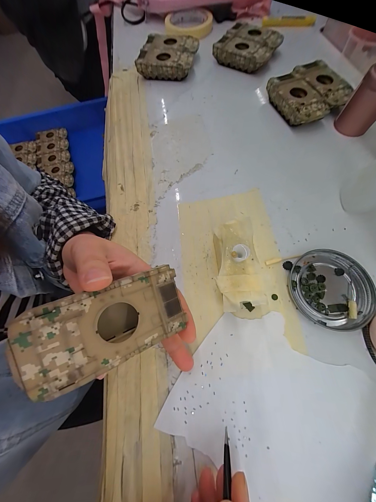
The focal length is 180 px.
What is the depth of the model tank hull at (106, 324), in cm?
12.3
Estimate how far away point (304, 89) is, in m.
0.266
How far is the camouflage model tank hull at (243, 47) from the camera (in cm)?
33.5
